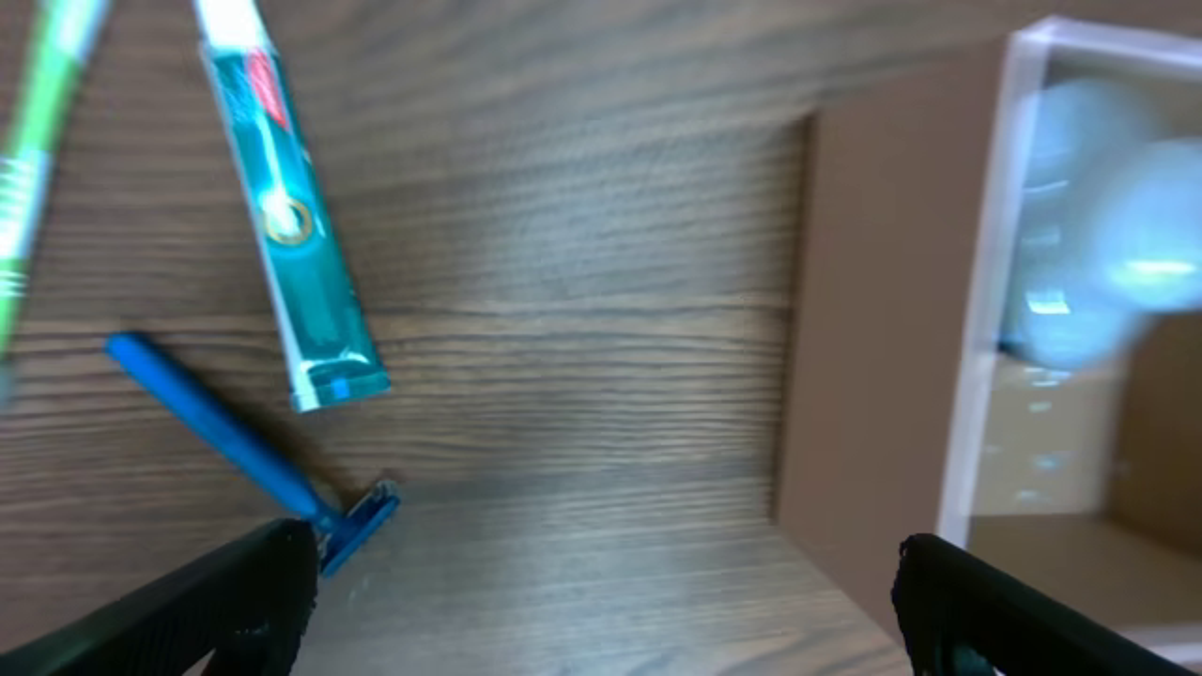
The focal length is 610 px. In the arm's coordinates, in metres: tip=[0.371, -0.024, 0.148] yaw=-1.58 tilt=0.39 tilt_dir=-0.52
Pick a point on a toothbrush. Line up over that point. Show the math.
Toothbrush: pixel (61, 34)
Where the gripper would land: (524, 377)
Error right in the image ≈ -0.150 m
Error up in the image ≈ 0.118 m
Image right, in the arm's axes = (cos(yaw), sin(yaw)) = (cos(-1.58), sin(-1.58)) = (-0.009, -1.000)
Image up, in the arm's axes = (-sin(yaw), cos(yaw)) = (1.000, -0.009)
Move = error right · image right + error up · image up = -0.150 · (-0.009, -1.000) + 0.118 · (1.000, -0.009) = (0.119, 0.149) m
Target = tip + move = (0.371, -0.024) + (0.119, 0.149) = (0.490, 0.125) m
Distance to move = √(0.119² + 0.149²) = 0.191 m
Lined up to begin with (within 0.02 m)? 0.191 ≥ 0.02, so no
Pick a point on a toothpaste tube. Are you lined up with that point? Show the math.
Toothpaste tube: pixel (335, 368)
Where the gripper would land: (524, 377)
Error right in the image ≈ -0.070 m
Error up in the image ≈ 0.006 m
Image right, in the arm's axes = (cos(yaw), sin(yaw)) = (cos(-1.58), sin(-1.58)) = (-0.009, -1.000)
Image up, in the arm's axes = (-sin(yaw), cos(yaw)) = (1.000, -0.009)
Move = error right · image right + error up · image up = -0.070 · (-0.009, -1.000) + 0.006 · (1.000, -0.009) = (0.007, 0.070) m
Target = tip + move = (0.371, -0.024) + (0.007, 0.070) = (0.378, 0.046) m
Distance to move = √(0.007² + 0.070²) = 0.070 m
Lined up (within 0.02 m)? 0.070 ≥ 0.02, so no
